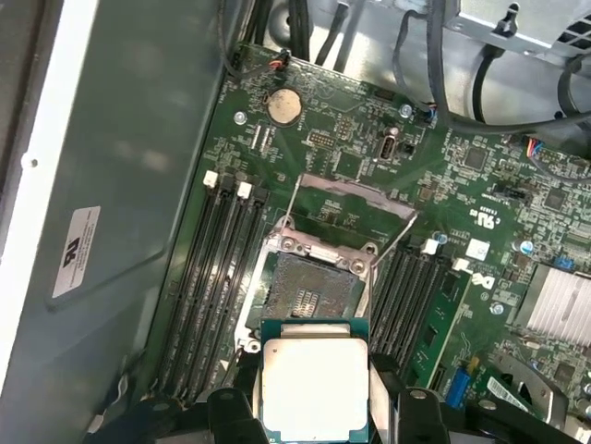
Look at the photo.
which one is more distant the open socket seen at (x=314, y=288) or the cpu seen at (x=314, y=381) the open socket
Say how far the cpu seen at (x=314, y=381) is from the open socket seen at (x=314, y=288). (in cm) 8.9 cm
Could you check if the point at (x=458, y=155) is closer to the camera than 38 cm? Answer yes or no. yes
